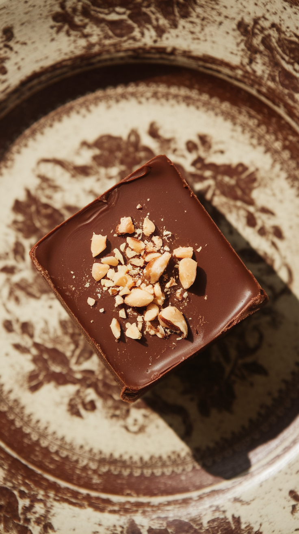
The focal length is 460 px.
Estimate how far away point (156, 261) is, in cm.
10.5
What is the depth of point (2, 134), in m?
0.138
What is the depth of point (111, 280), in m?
0.109
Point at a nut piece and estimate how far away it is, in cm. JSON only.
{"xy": [187, 272], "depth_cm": 10.6}
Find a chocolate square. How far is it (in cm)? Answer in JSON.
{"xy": [201, 298], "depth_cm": 11.0}
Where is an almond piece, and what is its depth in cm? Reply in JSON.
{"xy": [157, 267], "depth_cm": 10.5}
